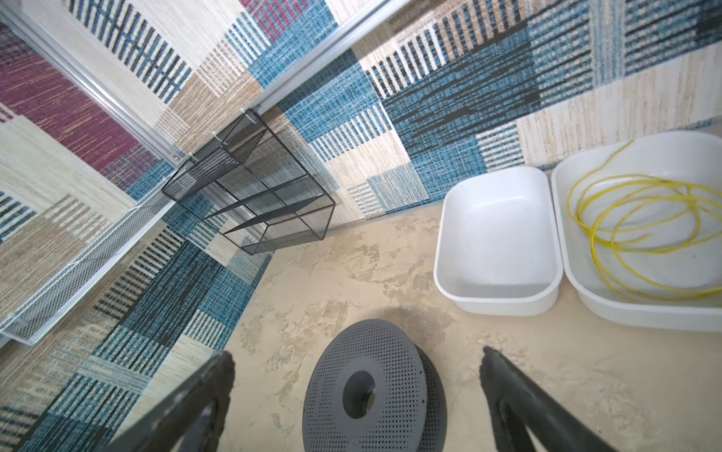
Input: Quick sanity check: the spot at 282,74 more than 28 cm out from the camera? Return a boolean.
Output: True
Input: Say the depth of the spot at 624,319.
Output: Looks like 27.9 cm.
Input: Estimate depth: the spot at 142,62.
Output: Roughly 57.9 cm.
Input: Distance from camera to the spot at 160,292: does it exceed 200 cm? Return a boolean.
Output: False
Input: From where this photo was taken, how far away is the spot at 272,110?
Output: Looks like 59.2 cm.
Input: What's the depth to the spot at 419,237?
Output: About 56.8 cm.
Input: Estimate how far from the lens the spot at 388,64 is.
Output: Around 46.3 cm.
